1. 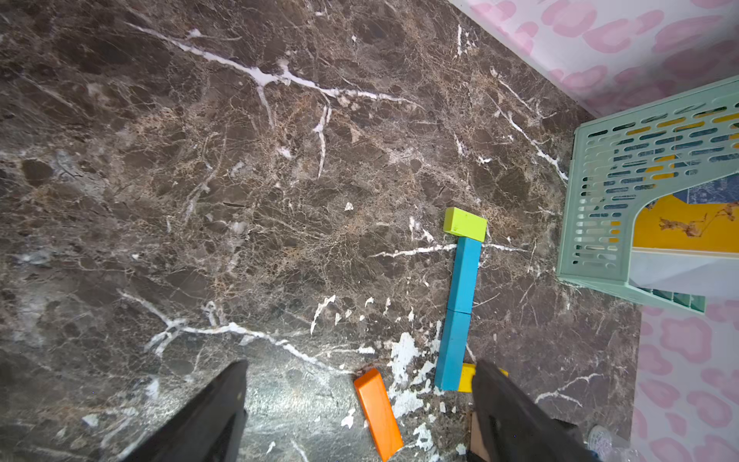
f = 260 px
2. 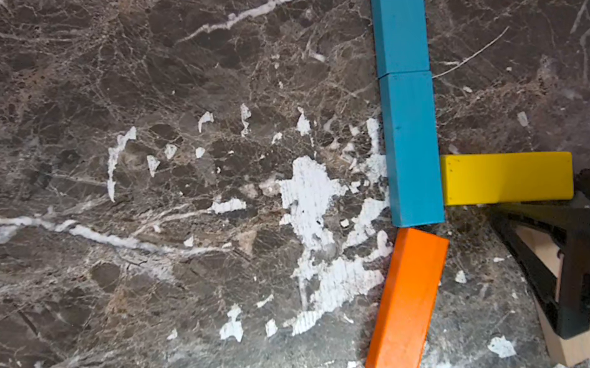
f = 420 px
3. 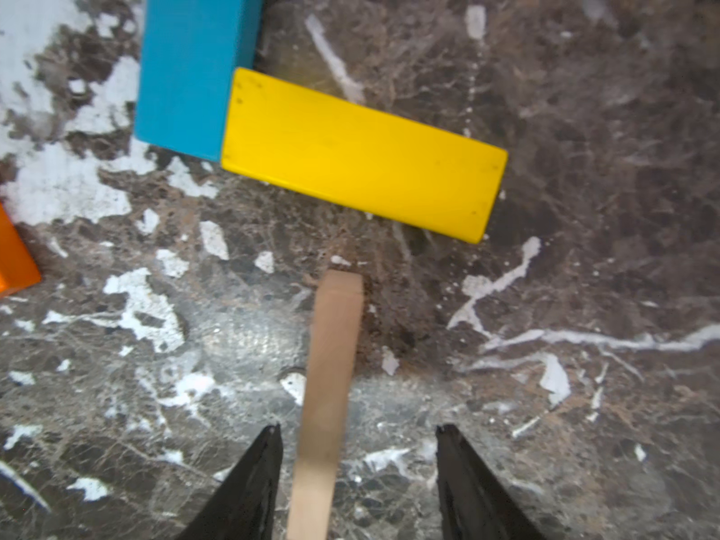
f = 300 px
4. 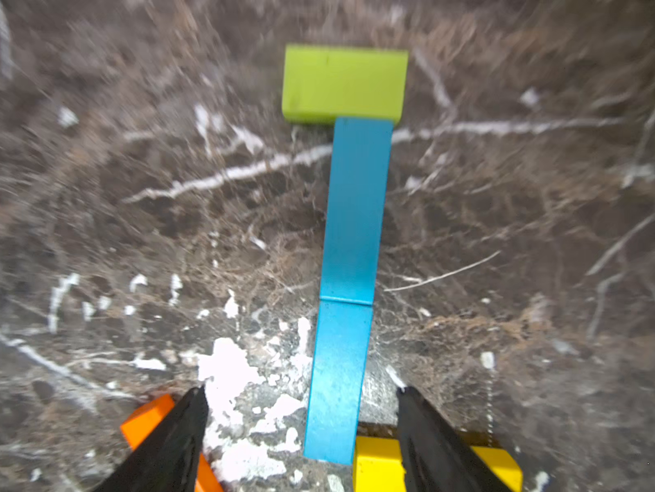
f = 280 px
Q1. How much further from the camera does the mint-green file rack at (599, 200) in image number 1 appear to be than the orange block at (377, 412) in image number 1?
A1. Close to 5.0in.

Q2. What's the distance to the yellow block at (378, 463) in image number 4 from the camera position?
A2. Maybe 6.4in.

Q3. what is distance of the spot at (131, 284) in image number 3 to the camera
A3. Close to 4.8in.

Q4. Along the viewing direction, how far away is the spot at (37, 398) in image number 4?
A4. Estimated at 6.7in.

